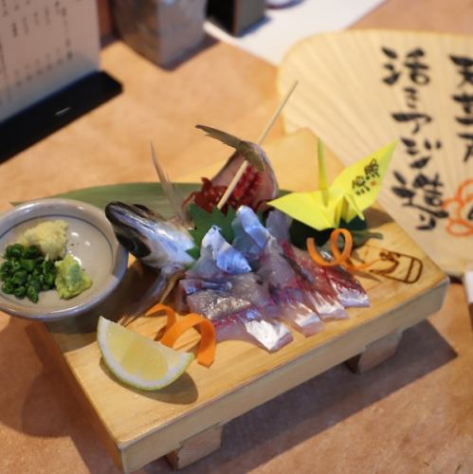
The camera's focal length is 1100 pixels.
1. Need depth of the lemon wedge from the camera. Measure in millimetres. Roughly is fine.
roughly 660 mm
2. camera to the sashimi slice at 239,319 distance pls
Measure in millimetres. Roughly is fine.
roughly 696 mm
3. distance from the wooden skewer at 259,143 to the green leaf garnish at 208,223, in millimetres? Roughly is fine.
roughly 67 mm
